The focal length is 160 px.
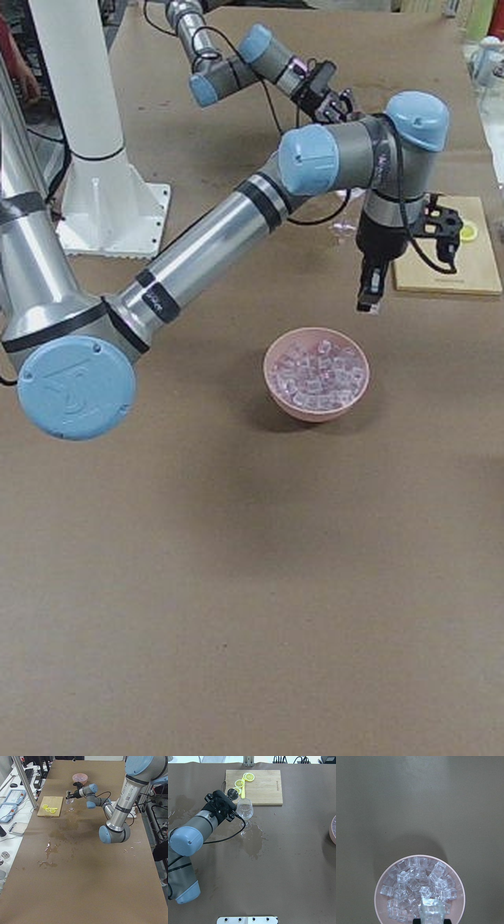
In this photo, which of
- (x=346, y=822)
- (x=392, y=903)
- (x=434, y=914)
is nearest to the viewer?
(x=434, y=914)

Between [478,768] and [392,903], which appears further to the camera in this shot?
[478,768]

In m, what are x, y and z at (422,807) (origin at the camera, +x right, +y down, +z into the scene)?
(0.005, -0.088, 0.436)

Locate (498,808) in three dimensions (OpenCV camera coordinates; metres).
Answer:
(0.212, -0.086, 0.442)

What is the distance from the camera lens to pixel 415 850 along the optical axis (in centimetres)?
44.1

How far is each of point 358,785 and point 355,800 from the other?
0.129 ft

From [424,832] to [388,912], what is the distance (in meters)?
0.216

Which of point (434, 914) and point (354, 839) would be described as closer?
point (434, 914)

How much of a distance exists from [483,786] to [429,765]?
0.155 metres

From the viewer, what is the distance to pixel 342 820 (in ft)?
1.413

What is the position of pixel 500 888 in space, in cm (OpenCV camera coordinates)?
(22.3, 13.5, 45.2)

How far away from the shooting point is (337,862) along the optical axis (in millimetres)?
436

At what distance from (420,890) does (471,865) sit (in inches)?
6.27

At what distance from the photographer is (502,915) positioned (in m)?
0.455

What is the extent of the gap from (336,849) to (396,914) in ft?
0.761

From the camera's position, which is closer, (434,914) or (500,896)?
(434,914)

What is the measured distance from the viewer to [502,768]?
437mm

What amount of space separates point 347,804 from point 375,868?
0.189 m

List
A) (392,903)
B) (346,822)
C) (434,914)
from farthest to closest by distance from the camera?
(346,822), (392,903), (434,914)

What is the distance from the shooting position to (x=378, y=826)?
1.426ft

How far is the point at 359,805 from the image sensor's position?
1.412 ft

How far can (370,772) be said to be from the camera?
427 mm

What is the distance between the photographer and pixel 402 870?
1.204 feet
